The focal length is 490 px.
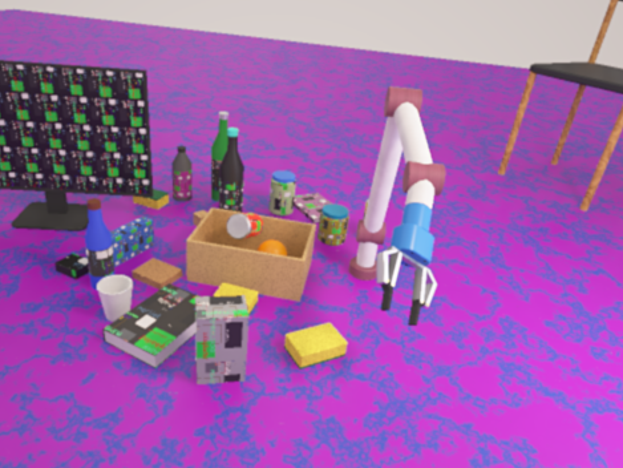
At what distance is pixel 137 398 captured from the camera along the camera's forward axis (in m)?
0.910

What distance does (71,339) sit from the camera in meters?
1.023

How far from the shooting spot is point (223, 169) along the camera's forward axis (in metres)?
1.470

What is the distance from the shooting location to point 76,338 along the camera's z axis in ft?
3.374

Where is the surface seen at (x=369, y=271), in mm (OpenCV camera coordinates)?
(157, 103, 1345)

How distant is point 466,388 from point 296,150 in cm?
144.6

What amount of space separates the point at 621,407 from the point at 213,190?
126.6 centimetres

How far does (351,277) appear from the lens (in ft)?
4.490

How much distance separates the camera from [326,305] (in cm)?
124.2

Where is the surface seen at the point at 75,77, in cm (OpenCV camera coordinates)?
(-63.5, -42.0, 128.7)

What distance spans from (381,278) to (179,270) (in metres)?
0.614

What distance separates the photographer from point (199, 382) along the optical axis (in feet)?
3.137

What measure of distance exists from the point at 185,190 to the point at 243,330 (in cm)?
86.0

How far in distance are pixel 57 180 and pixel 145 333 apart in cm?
67.6

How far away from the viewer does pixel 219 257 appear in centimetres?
121.6

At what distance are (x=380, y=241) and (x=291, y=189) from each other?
425 mm

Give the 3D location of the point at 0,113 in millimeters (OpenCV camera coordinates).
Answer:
(-861, -334, 1310)

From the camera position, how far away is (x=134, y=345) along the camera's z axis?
98.5 centimetres
